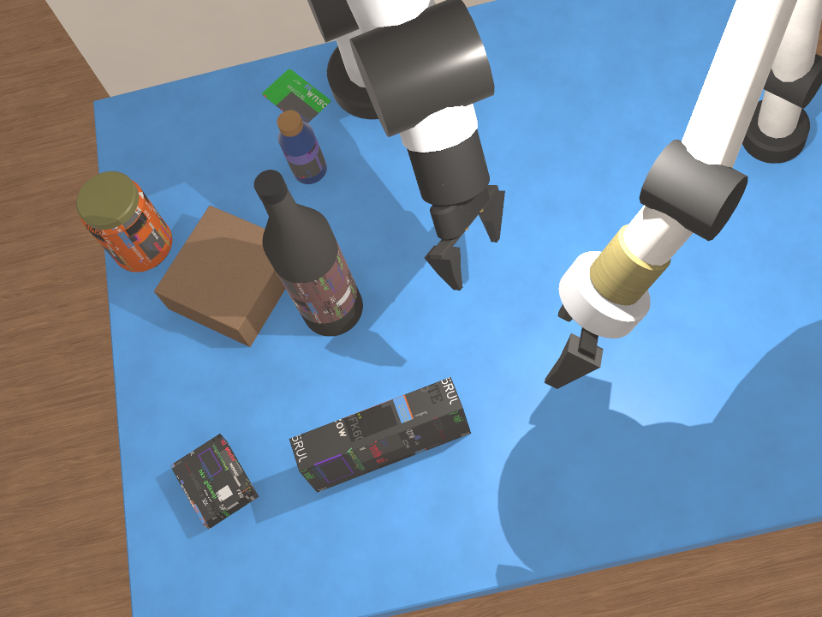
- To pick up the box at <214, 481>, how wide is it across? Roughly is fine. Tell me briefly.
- Best guess: 7 centimeters.
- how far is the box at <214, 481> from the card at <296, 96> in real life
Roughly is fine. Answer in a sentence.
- My estimate is 54 centimeters.
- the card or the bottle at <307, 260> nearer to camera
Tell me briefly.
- Closer: the bottle
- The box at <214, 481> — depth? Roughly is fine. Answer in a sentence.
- That's 126 centimeters.
